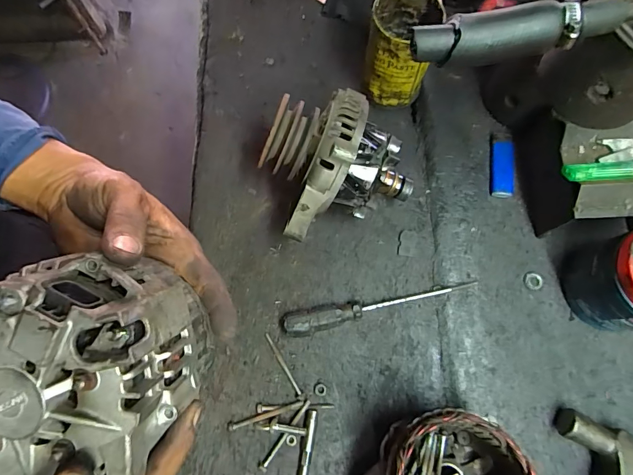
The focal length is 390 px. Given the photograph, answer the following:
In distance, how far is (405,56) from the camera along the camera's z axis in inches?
16.24

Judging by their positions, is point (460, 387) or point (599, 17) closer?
point (599, 17)

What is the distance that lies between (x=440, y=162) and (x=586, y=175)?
0.152m

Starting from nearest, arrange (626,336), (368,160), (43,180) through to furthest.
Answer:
(43,180) < (368,160) < (626,336)

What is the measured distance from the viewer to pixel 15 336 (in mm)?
186

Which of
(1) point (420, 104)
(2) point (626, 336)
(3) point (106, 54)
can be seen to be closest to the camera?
(2) point (626, 336)

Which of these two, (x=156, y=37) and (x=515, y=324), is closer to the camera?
(x=515, y=324)

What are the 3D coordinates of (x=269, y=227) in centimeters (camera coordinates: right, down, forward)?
(-5.6, -1.2, 46.1)

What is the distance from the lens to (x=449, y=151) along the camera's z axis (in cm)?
48.1

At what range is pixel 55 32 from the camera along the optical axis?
4.788ft

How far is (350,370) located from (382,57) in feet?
1.111

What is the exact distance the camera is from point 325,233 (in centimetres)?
45.7

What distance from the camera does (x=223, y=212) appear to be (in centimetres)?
46.5

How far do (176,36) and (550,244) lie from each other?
1.603 m

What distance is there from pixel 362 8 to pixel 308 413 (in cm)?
52.2

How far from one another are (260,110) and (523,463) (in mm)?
456

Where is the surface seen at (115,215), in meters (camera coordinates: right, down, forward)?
(-0.121, -0.013, 0.236)

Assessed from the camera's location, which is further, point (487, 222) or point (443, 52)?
point (487, 222)

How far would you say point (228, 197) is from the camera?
471 mm

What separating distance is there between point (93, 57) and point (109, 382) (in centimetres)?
173.2

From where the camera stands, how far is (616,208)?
37.8 centimetres

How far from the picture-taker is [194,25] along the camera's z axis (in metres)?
1.532

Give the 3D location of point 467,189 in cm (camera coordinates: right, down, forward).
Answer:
(17.8, -5.6, 46.2)
